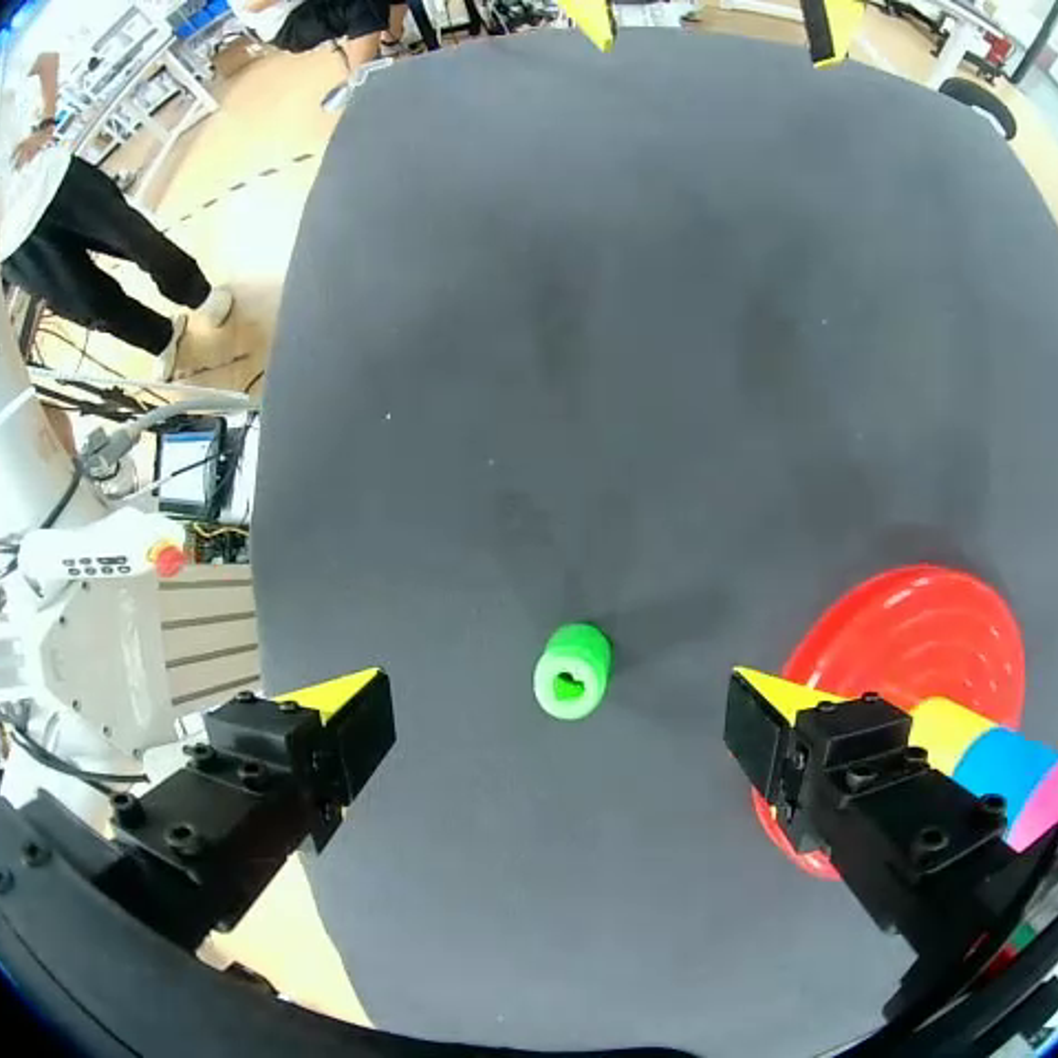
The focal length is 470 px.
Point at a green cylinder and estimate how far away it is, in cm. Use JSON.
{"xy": [569, 673], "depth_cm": 14.3}
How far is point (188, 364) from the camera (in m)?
1.148
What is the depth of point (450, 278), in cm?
21.9
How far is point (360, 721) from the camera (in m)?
0.084
